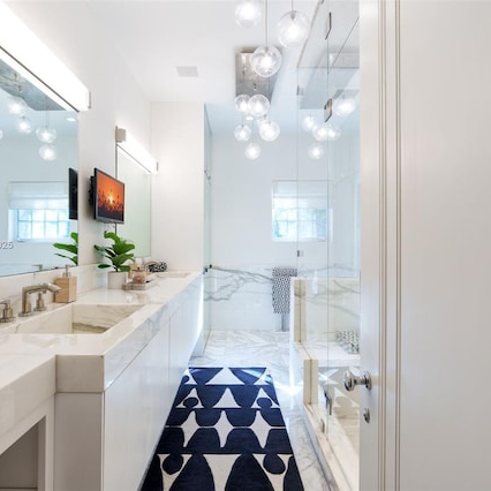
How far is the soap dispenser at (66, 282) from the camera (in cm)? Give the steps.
Endpoints: (65, 265), (65, 303)
Real size ≈ 19.0 cm
Apparent size = 303 - 265 = 38 px
Focal length ≈ 340 px
Depth = focal length * real size / apparent size = 340 * 19.0 / 38 = 170.0 cm
